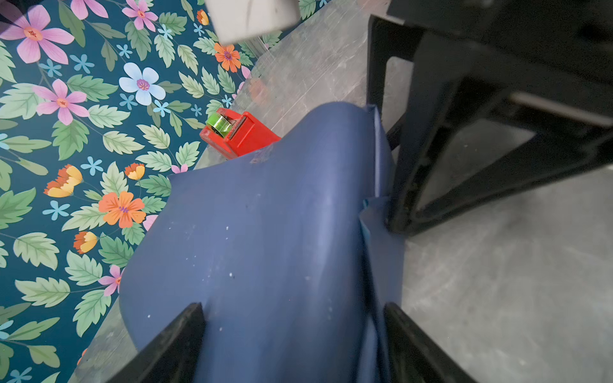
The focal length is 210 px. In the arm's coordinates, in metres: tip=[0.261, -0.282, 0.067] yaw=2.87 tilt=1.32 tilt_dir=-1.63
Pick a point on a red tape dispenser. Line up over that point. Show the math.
Red tape dispenser: pixel (235, 133)
Going straight down, the gripper lands at: (292, 317)
Offset right in the picture ≈ -0.072 m
Offset up in the picture ≈ 0.194 m
Picture right, in the arm's axes = (cos(yaw), sin(yaw)) = (cos(2.87), sin(2.87)) = (-0.963, 0.268)
Picture up, in the arm's axes = (-sin(yaw), cos(yaw)) = (-0.268, -0.963)
Move = offset right × picture right + offset up × picture up = -0.072 × (-0.963, 0.268) + 0.194 × (-0.268, -0.963) = (0.017, -0.206) m
New position = tip + move = (0.261, -0.282) + (0.017, -0.206) = (0.278, -0.488) m
Distance to move = √(0.017² + (-0.206)²) = 0.207 m
Lined up already (within 0.02 m)? 0.207 ≥ 0.02, so no
